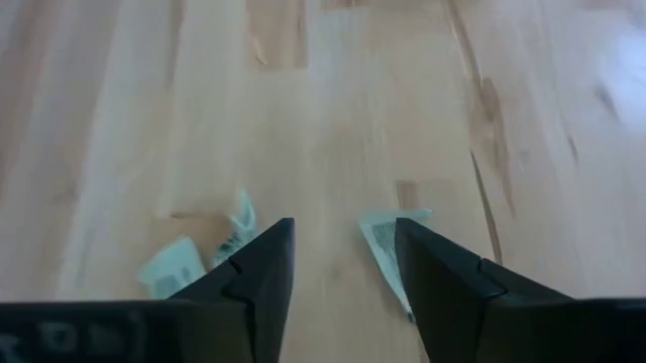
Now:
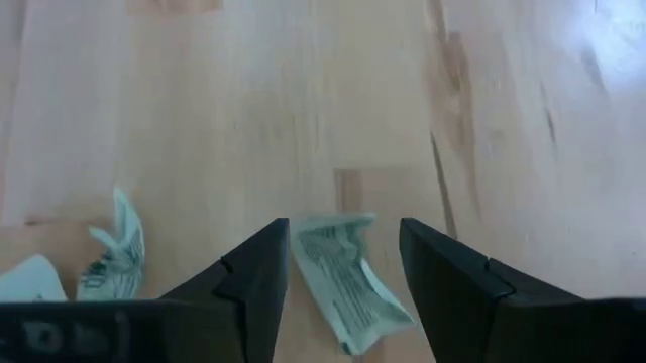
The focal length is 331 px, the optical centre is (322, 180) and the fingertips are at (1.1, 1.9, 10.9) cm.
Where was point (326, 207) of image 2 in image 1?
[391, 207]
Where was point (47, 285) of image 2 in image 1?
[191, 261]
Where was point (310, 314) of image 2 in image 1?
[381, 290]
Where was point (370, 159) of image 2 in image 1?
[424, 173]
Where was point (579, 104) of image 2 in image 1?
[597, 130]
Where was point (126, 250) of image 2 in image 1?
[250, 232]
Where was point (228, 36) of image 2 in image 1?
[313, 85]
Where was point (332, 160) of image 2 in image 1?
[393, 174]
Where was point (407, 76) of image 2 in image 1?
[450, 111]
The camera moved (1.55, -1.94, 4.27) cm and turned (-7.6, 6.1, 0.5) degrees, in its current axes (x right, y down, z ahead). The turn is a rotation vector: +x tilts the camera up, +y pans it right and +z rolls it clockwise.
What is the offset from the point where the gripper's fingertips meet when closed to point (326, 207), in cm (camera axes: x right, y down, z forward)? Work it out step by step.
Match in image 1: (391, 207)
Lens distortion: small
With the camera's turn undone = (391, 207) rotated by (7.6, -6.1, -0.5) degrees = (355, 162)
Disparity in y = 162 - 207 = -45 px
Pixels from centre = 162 - 180 = -18 px
Depth = (focal length × move down - pixels from centre × move ahead) / disparity = (331 × (-1.94) - (-18) × 4.27) / (-45) = (-642.14 - (-76.86)) / (-45) = -565.28 / (-45) = 12.6 cm
Right of the camera = (x - centre x) × depth / focal length = (326 - 322) × 12.6 / 331 = 0.2 cm
Down from the camera = (y - centre y) × depth / focal length = (207 - 180) × 12.6 / 331 = 1.0 cm
Offset = (right, down, depth) - fingertips = (0.2, 1.0, 12.6) - (1.1, 1.9, 10.9) = (-0.9, -0.9, 1.7) cm
Would closing now pinch that exact spot? no
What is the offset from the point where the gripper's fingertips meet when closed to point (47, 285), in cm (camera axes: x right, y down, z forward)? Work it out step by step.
Match in image 1: (191, 261)
Lens distortion: small
With the camera's turn undone = (191, 261) rotated by (7.6, -6.1, -0.5) degrees = (153, 220)
Disparity in x = 153 - 47 = 106 px
Pixels from centre = 153 - 322 = -169 px
Depth = (focal length × move right - pixels from centre × move ahead) / disparity = (331 × 1.55 - (-169) × 4.27) / 106 = (513.05 - (-721.63)) / 106 = 1234.68 / 106 = 11.6 cm
Right of the camera = (x - centre x) × depth / focal length = (47 - 322) × 11.6 / 331 = -9.6 cm
Down from the camera = (y - centre y) × depth / focal length = (285 - 180) × 11.6 / 331 = 3.7 cm
Offset = (right, down, depth) - fingertips = (-9.6, 3.7, 11.6) - (1.1, 1.9, 10.9) = (-10.7, 1.8, 0.7) cm
Would closing now pinch that exact spot? no
